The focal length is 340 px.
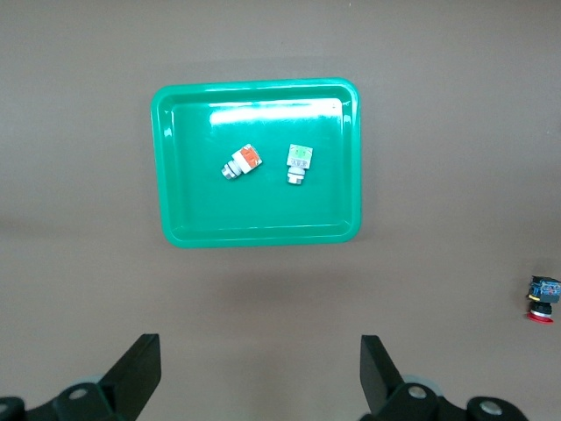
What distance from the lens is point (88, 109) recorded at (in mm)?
563

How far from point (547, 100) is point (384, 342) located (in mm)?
492

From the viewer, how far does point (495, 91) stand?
548mm

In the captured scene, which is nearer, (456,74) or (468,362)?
(456,74)

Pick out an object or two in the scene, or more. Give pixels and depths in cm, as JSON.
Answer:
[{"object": "green tray", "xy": [263, 224], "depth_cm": 59.0}]

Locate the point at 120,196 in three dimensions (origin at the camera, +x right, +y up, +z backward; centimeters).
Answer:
(-28.2, 3.0, -58.6)

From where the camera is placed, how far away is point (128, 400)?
0.392 feet

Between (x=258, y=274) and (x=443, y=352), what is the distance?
1.220 feet

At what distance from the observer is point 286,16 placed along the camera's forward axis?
0.54m

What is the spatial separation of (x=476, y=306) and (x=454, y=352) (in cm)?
9.5

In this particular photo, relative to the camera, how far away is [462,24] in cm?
53.3

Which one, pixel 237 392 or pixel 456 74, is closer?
pixel 456 74

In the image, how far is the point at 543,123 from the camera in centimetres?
55.5

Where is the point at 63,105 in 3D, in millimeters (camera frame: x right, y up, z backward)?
(-368, 182, -563)

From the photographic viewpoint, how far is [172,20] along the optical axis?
53.9cm

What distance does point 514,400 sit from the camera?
63.5 centimetres

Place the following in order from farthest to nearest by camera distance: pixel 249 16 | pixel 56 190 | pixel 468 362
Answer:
pixel 468 362 > pixel 56 190 > pixel 249 16

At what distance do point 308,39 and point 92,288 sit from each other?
1.877 feet
